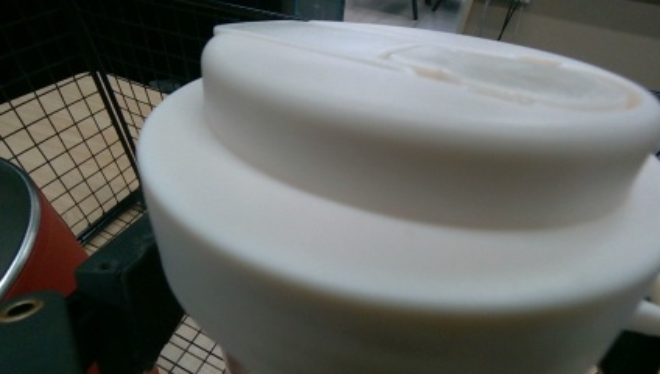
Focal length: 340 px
Q1. Give me the range from the camera to pixel <623, 21>.
A1. Estimated at 104.8 cm.

Q2. Depth to pixel <561, 38>, please.
A2. It's roughly 113.4 cm from the lens.

Q3. Depth reading at pixel <182, 346>?
A3. Close to 20.0 cm.

Q4. Tell me the distance from the viewpoint to pixel <596, 16>.
A4. It's roughly 106.5 cm from the lens.

Q5. Pixel <623, 21> from pixel <561, 38>, distance?
A5. Looks like 15.8 cm.

Q6. What distance separates pixel <122, 172> from the camera?
A6. Looks like 29.6 cm.

